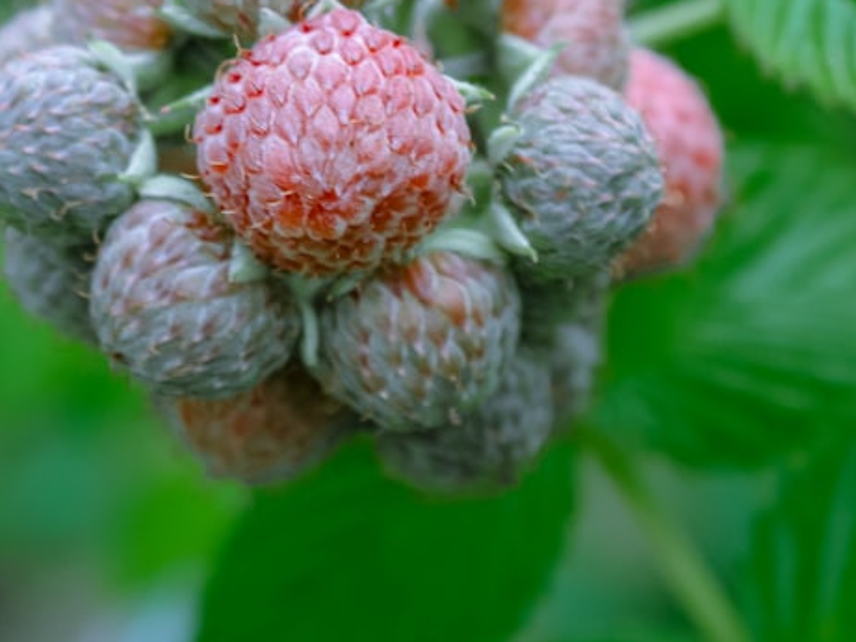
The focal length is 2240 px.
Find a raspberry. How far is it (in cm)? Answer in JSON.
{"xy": [331, 147], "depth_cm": 10.2}
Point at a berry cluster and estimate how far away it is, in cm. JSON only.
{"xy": [342, 125], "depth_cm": 10.2}
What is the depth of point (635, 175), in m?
0.105
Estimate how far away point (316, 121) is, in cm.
10.2
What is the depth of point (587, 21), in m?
0.113
